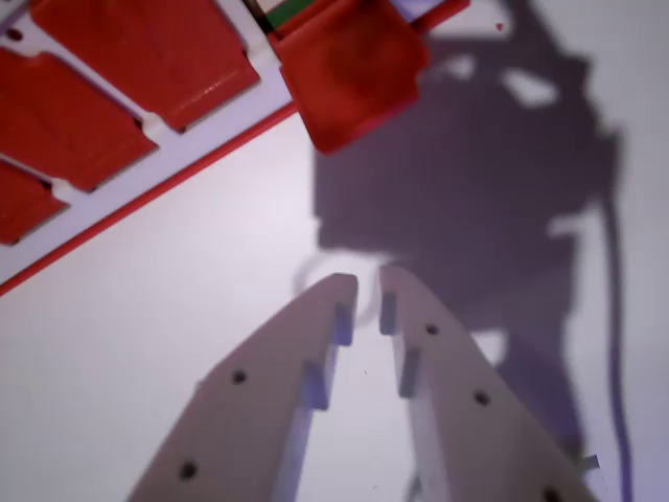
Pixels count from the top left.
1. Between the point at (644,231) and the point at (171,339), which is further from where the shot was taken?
The point at (171,339).
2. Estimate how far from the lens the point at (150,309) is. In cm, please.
12.7 centimeters.
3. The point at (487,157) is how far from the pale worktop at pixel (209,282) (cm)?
9.7 centimeters.
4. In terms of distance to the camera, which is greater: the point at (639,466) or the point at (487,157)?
The point at (639,466).
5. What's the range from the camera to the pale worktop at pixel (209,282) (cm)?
12.2 centimeters.
